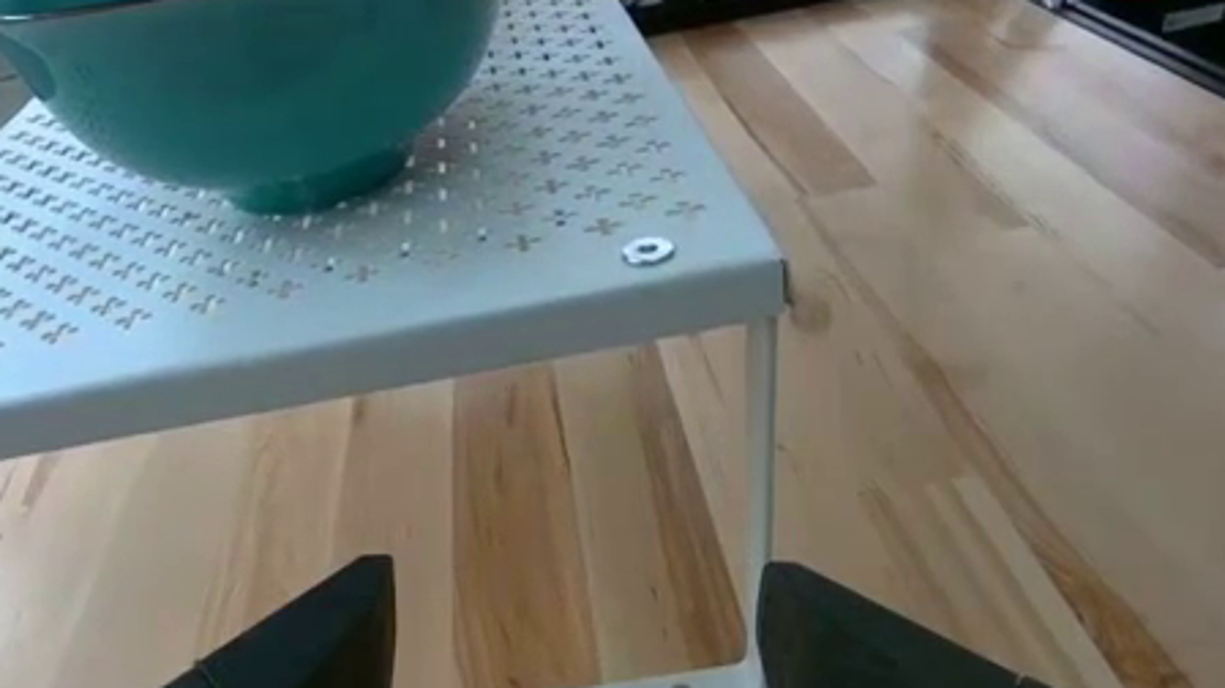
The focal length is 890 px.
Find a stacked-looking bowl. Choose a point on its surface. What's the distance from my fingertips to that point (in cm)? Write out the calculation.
Where the fingertips would meet: pixel (596, 608), depth ≈ 11.0 cm
Stacked-looking bowl: pixel (249, 72), depth ≈ 15.5 cm
Forward = object depth - fingertip depth = 15.5 - 11.0 = 4.5 cm
Right of the fingertips ≈ -5.7 cm
Down from the fingertips ≈ -8.6 cm
Total distance = √(forward² + right² + down²) = √(4.5² + (-5.7)² + (-8.6)²) = 11.3 cm
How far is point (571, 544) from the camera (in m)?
0.298
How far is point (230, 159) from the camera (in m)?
0.173
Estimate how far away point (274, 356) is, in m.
0.157
